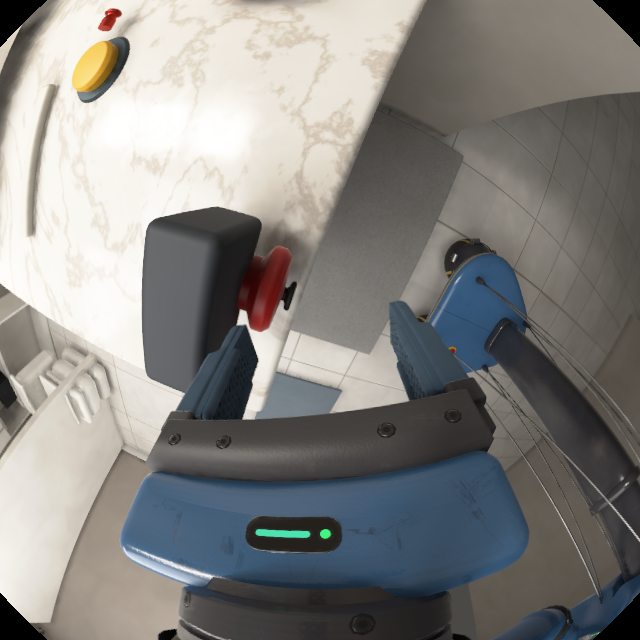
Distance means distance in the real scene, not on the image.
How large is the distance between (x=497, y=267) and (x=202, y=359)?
3.226 feet

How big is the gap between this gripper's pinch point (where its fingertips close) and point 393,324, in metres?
0.04

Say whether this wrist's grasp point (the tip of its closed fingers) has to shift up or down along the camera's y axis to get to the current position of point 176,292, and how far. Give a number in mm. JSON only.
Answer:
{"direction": "up", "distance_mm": 23}

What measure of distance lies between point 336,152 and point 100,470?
9.355ft

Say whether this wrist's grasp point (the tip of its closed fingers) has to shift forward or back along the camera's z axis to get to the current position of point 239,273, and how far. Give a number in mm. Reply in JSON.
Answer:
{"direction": "forward", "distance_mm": 22}

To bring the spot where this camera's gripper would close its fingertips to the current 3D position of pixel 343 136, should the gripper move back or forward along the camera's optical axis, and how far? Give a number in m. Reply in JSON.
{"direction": "forward", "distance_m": 0.045}

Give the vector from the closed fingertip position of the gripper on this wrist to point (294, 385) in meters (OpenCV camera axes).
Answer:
(-0.140, 0.351, 1.201)

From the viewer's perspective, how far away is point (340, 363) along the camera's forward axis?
1303 mm

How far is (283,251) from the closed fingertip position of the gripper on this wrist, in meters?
0.09

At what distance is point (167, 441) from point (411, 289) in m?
1.16

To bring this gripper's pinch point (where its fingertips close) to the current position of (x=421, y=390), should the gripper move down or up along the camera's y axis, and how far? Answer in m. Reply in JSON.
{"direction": "down", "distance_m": 0.021}

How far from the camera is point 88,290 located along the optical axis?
273mm

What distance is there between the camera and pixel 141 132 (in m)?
0.18

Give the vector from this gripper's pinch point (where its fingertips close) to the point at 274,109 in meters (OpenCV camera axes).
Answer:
(-0.044, -0.213, 0.031)

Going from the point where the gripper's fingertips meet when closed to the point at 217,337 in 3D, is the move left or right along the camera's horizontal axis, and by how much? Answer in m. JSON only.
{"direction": "left", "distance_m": 0.072}

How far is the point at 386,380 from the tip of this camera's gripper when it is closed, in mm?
1303

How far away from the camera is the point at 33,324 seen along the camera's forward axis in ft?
4.03

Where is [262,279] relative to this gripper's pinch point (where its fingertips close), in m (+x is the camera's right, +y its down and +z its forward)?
(-0.043, -0.039, 0.033)

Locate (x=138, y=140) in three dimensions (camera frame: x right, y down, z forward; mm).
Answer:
(-209, -207, 185)

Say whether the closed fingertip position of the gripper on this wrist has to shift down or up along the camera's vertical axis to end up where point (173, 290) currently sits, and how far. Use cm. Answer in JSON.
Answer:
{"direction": "up", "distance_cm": 2.4}
